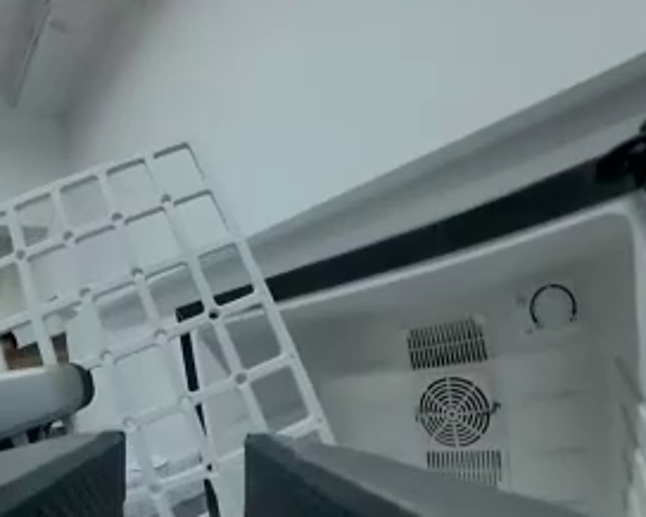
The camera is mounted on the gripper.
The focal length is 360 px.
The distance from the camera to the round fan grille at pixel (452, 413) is 42.0 cm.
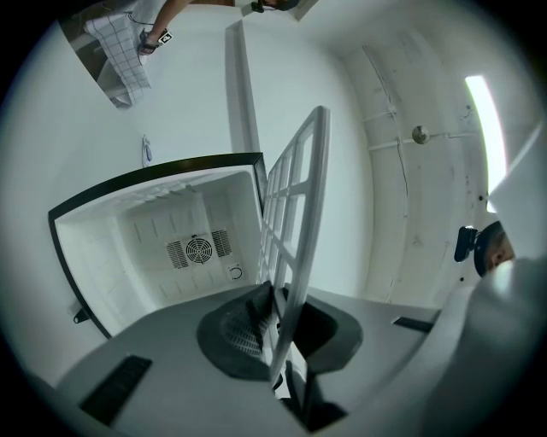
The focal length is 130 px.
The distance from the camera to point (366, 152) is 139.6 cm.
